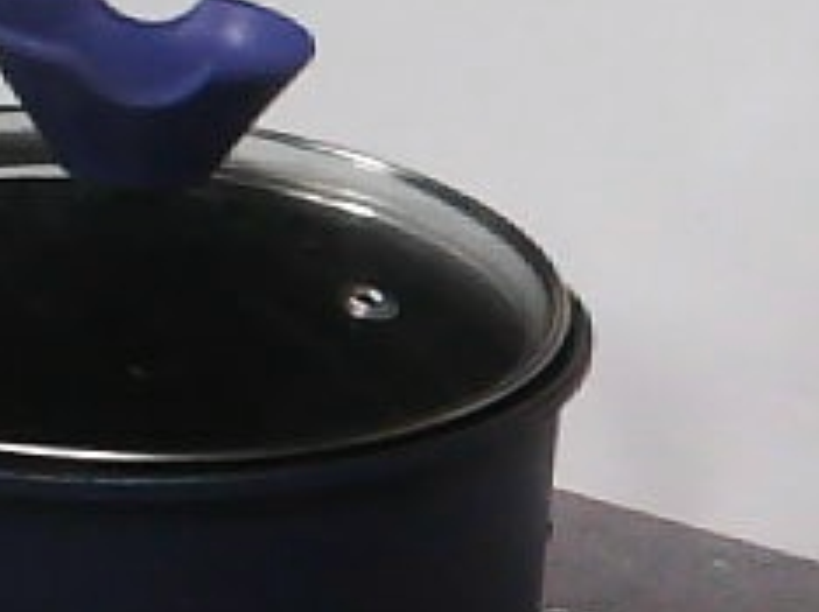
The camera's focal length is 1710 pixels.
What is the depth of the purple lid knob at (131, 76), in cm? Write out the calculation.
True size ≈ 2.9 cm
Edges: (118, 181), (139, 18)
Size in pixels = √((139 - 118)² + (181 - 18)²) = 164 px
Depth = focal length · true size / size in pixels = 1710 · 2.9 / 164 = 30.2 cm
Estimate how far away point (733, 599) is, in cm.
55.2
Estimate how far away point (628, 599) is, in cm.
54.5
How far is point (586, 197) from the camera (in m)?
0.574
